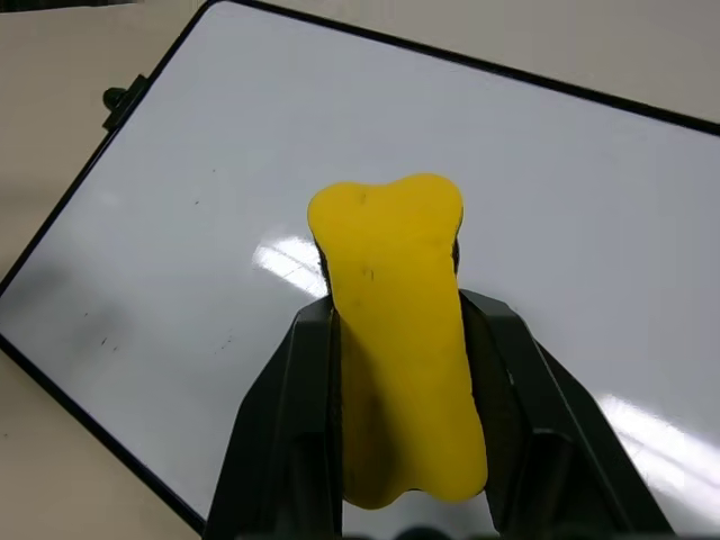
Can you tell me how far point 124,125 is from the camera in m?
0.204

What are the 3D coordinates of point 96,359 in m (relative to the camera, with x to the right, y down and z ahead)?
(-0.098, 0.034, 0.168)

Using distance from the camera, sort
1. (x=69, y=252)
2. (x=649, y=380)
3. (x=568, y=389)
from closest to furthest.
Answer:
(x=568, y=389) → (x=649, y=380) → (x=69, y=252)

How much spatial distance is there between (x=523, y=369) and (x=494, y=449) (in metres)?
0.016

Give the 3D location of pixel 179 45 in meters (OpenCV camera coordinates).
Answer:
(-0.084, -0.108, 0.211)

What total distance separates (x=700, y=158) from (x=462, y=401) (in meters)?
0.129

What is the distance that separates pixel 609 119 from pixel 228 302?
0.151 m

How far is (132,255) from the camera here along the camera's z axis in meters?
0.180

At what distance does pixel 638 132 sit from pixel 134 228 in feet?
0.640

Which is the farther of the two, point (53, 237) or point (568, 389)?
point (53, 237)

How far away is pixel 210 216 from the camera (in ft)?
0.581

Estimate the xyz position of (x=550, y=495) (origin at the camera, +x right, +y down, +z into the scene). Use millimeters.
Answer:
(29, 33, 65)

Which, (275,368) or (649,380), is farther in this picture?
(649,380)

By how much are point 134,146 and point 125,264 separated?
57 millimetres

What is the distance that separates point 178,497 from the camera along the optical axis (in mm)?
143

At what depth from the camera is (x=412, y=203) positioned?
9.8cm

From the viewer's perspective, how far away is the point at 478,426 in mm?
80

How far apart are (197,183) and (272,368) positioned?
132mm

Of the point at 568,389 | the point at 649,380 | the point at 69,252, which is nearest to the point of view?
the point at 568,389

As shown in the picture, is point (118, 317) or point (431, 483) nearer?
point (431, 483)

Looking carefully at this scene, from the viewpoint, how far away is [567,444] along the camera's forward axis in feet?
0.201

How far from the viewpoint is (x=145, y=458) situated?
15.0cm

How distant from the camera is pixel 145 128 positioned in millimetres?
200
